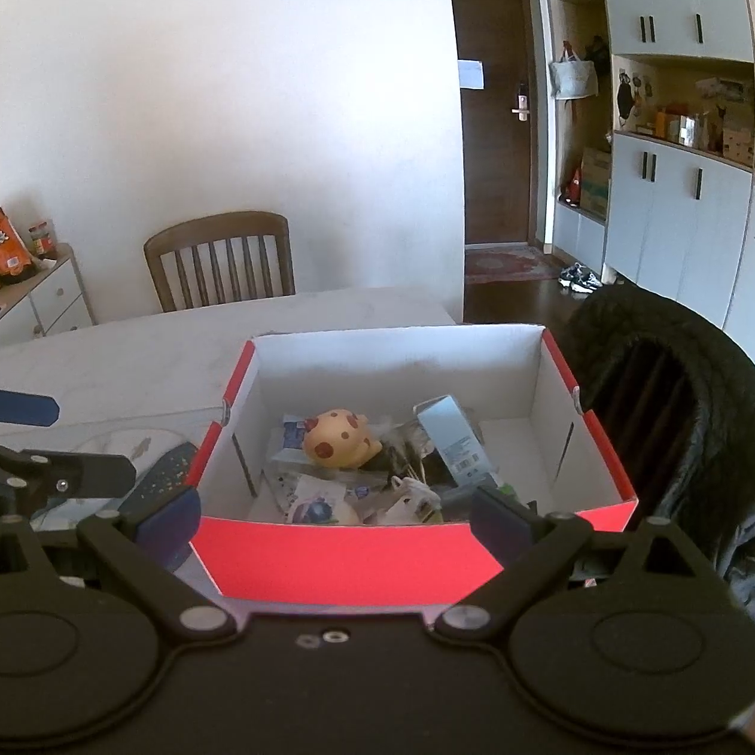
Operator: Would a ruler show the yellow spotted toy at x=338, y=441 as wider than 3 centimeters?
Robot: yep
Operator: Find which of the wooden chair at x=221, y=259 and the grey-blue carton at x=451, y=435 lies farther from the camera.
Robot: the wooden chair
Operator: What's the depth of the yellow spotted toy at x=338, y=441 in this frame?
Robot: 32.1 centimeters
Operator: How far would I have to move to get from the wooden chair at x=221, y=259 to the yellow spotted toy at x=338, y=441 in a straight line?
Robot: 117.2 centimeters
